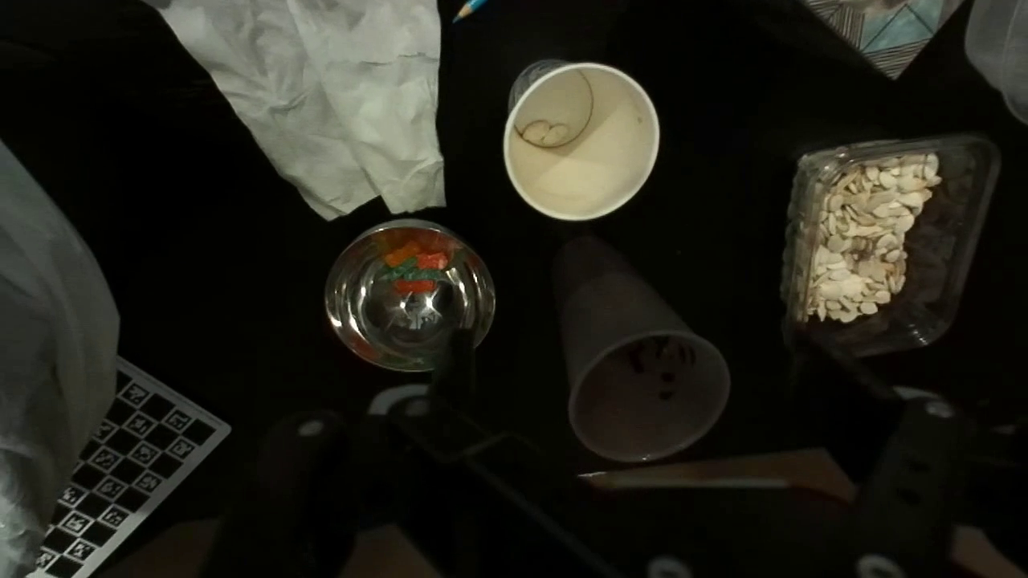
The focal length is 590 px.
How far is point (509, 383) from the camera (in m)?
0.550
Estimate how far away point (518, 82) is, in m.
0.407
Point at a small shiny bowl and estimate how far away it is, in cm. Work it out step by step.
Pixel: (356, 329)
Edges: (336, 334), (479, 256)
Size in the image = sqrt((479 - 336)^2 + (334 - 256)^2) = 163 px
True size: about 11.8 cm
Distance = focal length * true size / size in the image = 590 * 11.8 / 163 = 42.7 cm
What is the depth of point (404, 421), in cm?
11.1
